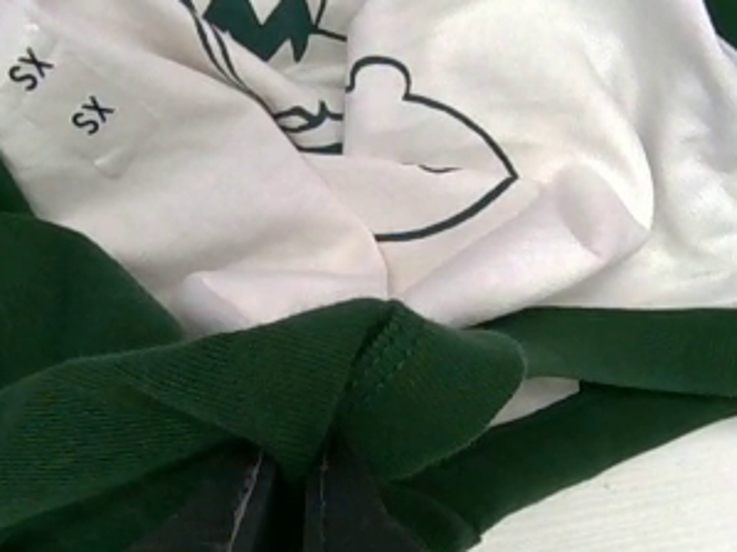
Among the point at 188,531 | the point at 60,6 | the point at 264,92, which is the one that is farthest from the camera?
the point at 264,92

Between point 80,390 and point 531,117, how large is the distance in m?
0.16

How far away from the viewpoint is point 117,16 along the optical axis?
0.23 meters

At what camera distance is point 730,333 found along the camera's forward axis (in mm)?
272

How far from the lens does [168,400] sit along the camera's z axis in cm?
13.4

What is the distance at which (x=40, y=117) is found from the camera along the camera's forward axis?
233 mm

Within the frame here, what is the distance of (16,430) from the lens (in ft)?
0.47

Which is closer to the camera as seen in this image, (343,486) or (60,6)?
(343,486)

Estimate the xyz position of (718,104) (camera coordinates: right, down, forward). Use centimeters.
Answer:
(8.9, -4.3, 25.4)

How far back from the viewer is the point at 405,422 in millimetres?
143

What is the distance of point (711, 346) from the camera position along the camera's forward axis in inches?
10.66

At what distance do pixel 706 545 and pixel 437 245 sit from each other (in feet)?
0.55

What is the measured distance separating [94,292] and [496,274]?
3.76 inches

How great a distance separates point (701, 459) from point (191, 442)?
0.814 feet

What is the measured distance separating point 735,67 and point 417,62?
3.16 inches

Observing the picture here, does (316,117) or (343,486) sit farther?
(316,117)

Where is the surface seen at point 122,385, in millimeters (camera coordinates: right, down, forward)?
(-36, 16, 137)

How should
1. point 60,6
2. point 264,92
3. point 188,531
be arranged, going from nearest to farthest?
point 188,531 < point 60,6 < point 264,92

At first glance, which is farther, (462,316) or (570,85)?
(570,85)

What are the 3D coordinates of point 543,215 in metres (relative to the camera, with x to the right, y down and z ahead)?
(0.044, -0.015, 0.245)

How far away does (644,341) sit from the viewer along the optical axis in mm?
268

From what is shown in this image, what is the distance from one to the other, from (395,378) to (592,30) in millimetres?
151

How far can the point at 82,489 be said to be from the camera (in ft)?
0.47
